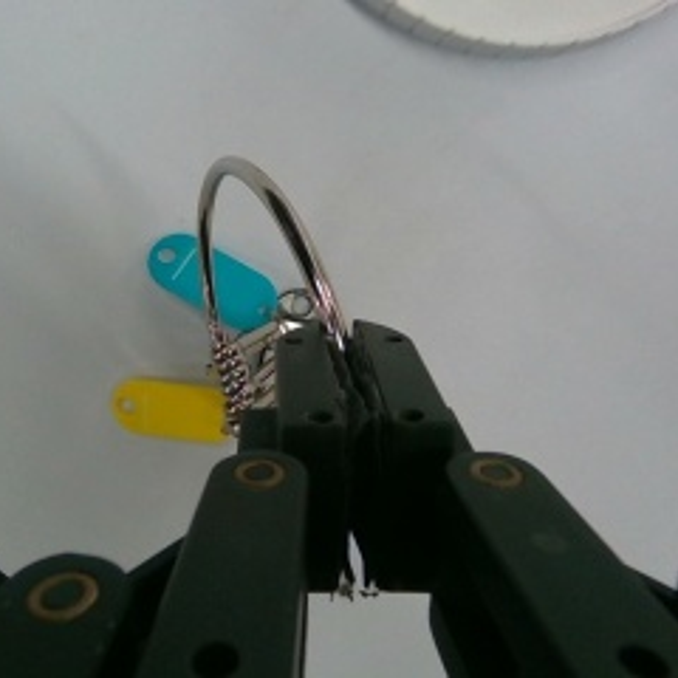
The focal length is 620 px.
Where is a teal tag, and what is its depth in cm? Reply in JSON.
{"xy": [244, 289], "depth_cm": 20.2}
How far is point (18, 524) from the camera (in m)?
0.241
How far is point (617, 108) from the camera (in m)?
0.211
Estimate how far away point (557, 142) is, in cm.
21.3
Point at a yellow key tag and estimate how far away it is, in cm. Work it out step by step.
Location: (165, 408)
Edges: (169, 436), (173, 382)
Size in the image = √((173 − 169)² + (436 − 382)²) = 54 px
Physical size ≈ 2.0 cm
Distance = focal length × physical size / size in the image = 620 × 2.0 / 54 = 23.0 cm
